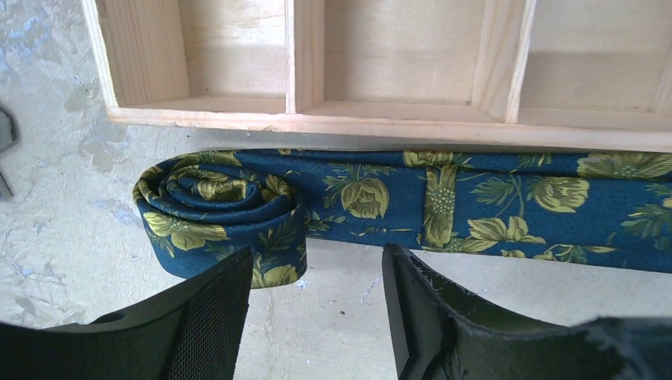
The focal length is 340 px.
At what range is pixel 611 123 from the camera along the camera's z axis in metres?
0.12

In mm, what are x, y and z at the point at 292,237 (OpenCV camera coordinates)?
(-22, 20, 155)

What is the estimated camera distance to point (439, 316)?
8.0cm

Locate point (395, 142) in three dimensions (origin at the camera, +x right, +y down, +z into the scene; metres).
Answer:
(0.028, -0.026, 0.174)

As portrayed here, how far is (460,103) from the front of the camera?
0.531 feet

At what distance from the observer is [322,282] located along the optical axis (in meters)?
0.21

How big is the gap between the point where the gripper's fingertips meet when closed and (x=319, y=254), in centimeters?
5.9

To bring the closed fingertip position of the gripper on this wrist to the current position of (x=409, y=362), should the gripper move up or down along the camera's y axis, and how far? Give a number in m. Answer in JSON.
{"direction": "down", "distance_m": 0.032}

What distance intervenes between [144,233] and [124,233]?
15 mm

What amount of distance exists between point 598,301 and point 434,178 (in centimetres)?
12.0

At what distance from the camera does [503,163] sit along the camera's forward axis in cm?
15.9

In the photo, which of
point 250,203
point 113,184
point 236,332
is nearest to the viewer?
point 236,332

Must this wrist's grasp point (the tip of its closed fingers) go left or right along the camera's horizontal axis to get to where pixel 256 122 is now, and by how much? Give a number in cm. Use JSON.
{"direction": "left", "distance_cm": 2.4}

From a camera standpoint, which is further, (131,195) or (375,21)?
(131,195)

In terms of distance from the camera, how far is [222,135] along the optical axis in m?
0.19

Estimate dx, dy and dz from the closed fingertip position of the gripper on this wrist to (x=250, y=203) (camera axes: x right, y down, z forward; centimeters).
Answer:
(-3.2, -2.1, 0.2)

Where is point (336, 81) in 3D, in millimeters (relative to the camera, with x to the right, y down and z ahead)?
(-2, -56, 168)

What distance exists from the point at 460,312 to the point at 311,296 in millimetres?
151

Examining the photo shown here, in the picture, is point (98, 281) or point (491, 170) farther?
point (98, 281)

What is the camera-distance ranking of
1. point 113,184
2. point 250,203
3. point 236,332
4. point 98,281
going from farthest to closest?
point 98,281, point 113,184, point 250,203, point 236,332

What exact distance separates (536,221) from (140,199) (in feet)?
0.61

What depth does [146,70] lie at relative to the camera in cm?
14.8

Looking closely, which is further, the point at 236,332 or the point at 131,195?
the point at 131,195

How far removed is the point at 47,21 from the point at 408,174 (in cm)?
21.0

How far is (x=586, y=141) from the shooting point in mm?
110

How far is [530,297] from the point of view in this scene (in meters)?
0.19
